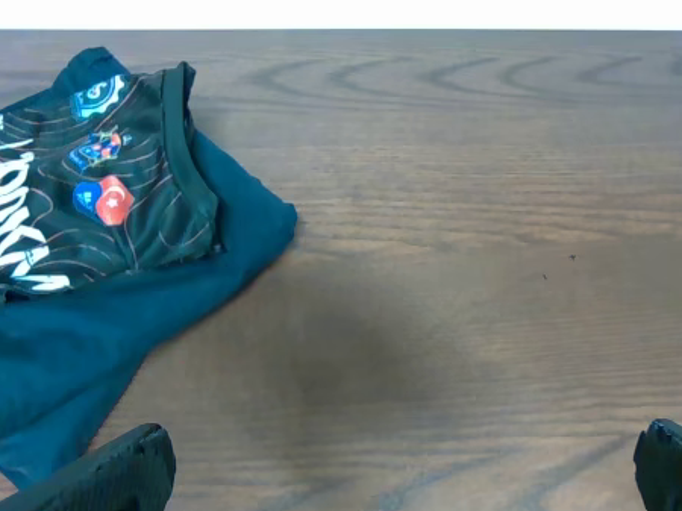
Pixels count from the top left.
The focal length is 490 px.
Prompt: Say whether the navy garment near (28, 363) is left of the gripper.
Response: Yes.

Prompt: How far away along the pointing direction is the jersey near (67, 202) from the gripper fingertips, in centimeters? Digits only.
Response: 24.4

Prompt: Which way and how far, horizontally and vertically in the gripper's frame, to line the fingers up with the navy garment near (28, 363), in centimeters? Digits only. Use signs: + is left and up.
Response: +22.4, -10.2

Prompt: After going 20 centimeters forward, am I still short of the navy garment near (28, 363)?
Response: No.

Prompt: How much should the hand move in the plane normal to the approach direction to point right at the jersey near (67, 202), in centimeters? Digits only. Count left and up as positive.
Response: +22.8, -2.9

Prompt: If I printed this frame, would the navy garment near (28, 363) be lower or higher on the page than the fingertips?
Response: Higher.

